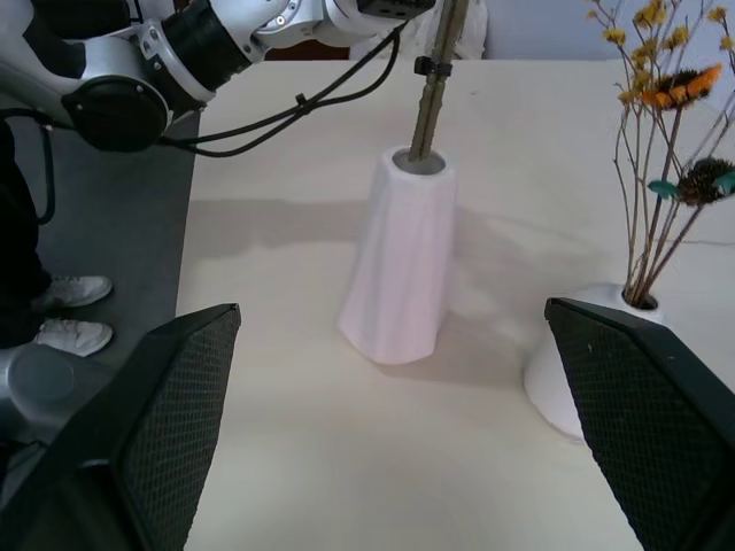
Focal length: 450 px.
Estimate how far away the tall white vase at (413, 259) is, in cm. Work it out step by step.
Real span ≈ 5.6 cm
Opposite edges: (358, 245), (449, 268)
Span in the image = √((449 - 358)² + (268 - 245)²) = 94 px
Depth = focal length · real span / span in the image = 450 · 5.6 / 94 = 26.8 cm
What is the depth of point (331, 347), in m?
0.332
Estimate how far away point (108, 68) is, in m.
0.298
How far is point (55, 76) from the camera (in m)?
0.288
